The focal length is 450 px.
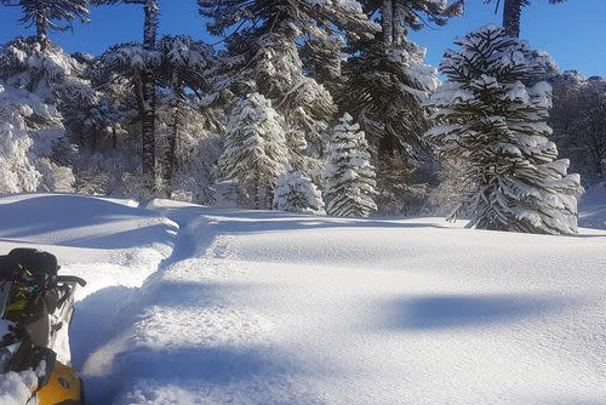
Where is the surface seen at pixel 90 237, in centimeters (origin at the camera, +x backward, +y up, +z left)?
(-787, -61, 373)

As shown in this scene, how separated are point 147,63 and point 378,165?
35.3 feet

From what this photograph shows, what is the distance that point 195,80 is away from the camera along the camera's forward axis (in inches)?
820

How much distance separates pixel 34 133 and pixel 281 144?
9.76 meters

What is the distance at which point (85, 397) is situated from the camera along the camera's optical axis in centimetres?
230

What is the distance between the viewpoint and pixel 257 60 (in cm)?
1784

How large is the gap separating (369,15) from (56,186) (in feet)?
51.2

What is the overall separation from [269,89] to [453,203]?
8.23m

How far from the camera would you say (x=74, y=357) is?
3063 mm

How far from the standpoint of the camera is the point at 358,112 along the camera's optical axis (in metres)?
18.8

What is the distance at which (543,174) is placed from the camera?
27.7 feet

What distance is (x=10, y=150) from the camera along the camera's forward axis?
14.7m

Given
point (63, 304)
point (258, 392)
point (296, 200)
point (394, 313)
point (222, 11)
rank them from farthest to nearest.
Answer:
point (222, 11), point (296, 200), point (394, 313), point (63, 304), point (258, 392)

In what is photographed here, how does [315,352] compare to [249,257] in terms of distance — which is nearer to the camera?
[315,352]

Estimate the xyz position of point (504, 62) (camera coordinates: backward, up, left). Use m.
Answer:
(-8.50, 2.60, -3.75)

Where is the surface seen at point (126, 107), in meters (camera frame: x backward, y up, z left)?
(-25.46, 5.36, 9.95)

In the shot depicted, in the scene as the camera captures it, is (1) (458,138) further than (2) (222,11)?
No

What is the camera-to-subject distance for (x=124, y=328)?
3.13m

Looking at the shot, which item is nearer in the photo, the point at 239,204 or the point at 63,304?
the point at 63,304

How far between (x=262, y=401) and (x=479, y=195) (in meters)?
7.71

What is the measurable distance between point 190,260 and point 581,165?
31.7 meters

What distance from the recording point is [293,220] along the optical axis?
30.3 feet

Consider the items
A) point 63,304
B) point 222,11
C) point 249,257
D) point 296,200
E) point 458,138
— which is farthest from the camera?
point 222,11
